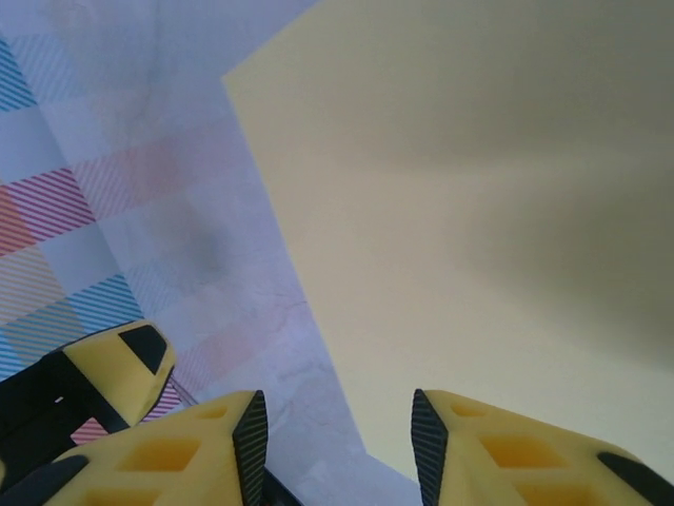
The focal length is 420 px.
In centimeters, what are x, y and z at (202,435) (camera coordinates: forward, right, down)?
(6.8, -2.1, 3.0)

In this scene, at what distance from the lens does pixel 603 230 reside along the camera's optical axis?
8.4 centimetres

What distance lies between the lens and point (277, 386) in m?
0.288

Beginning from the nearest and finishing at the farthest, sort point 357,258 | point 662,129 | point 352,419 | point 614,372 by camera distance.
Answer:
point 662,129 → point 614,372 → point 357,258 → point 352,419

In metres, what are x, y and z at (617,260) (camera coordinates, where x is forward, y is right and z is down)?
(0.084, 0.059, 0.001)

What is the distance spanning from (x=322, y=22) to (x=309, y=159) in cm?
4.5

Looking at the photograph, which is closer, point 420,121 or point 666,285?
point 666,285

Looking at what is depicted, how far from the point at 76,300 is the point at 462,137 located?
0.657 meters

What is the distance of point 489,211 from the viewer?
10.2 centimetres

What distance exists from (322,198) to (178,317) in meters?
0.340

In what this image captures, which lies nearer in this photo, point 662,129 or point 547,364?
point 662,129

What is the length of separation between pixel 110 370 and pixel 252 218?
4.54 inches

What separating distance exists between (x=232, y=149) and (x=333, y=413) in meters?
0.152

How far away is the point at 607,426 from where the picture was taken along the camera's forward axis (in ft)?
0.339

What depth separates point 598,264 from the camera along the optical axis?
87 mm

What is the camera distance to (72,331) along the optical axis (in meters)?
0.606

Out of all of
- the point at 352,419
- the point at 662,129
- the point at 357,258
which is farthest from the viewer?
the point at 352,419

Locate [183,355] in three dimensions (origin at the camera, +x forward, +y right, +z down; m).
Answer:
(0.512, -0.184, 0.126)

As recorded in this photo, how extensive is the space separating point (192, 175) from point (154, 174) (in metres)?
0.068

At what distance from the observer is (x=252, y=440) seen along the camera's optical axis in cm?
7.7

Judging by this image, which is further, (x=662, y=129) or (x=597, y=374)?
(x=597, y=374)

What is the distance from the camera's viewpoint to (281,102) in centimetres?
14.5

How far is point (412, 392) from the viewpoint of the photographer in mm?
163
